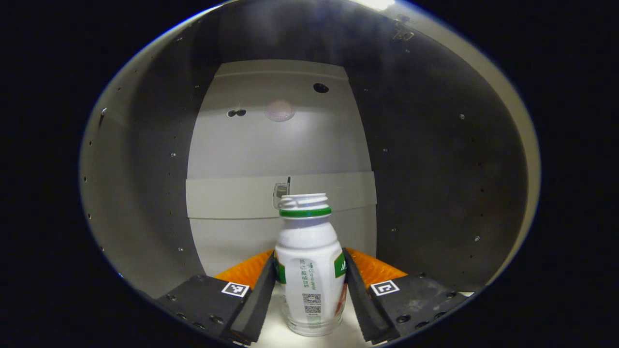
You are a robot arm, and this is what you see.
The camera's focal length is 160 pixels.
depth at pixel (421, 264): 151 mm.
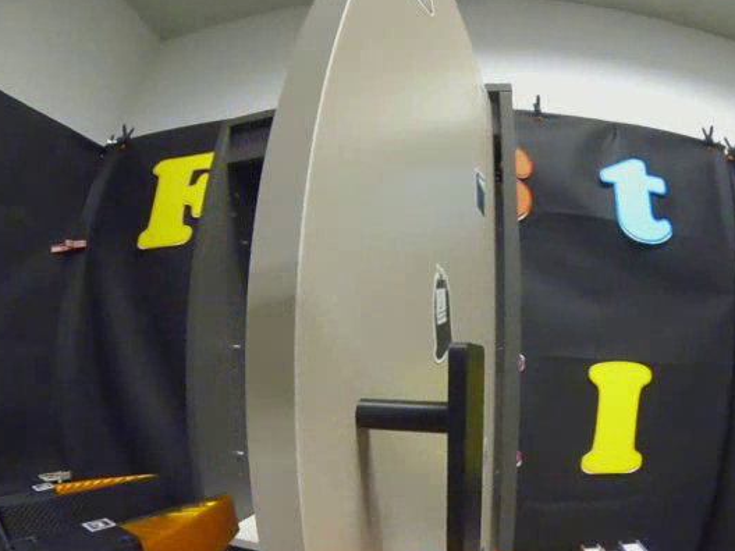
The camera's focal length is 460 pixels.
depth at pixel (574, 287): 830 mm.
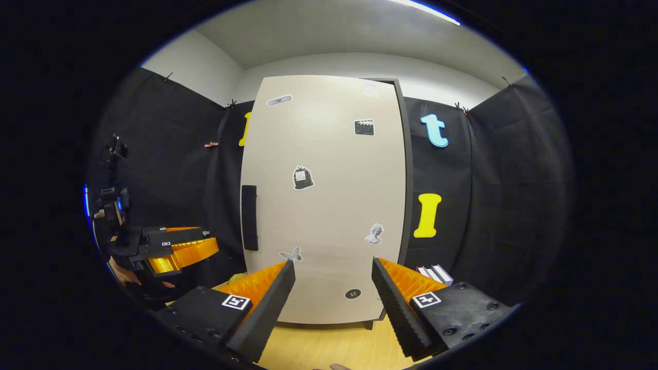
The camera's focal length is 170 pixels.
depth at pixel (386, 95): 382 mm.
